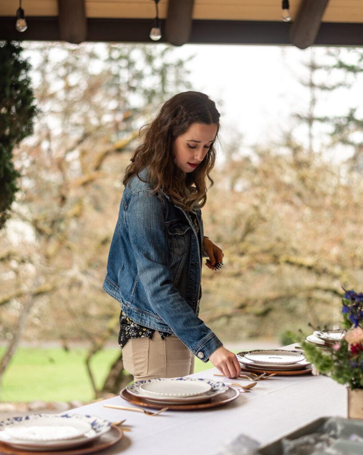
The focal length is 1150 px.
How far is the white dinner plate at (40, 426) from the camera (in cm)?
287.5
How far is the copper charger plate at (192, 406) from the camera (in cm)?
315.4
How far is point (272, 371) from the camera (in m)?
3.59
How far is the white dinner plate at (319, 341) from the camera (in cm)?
400.9
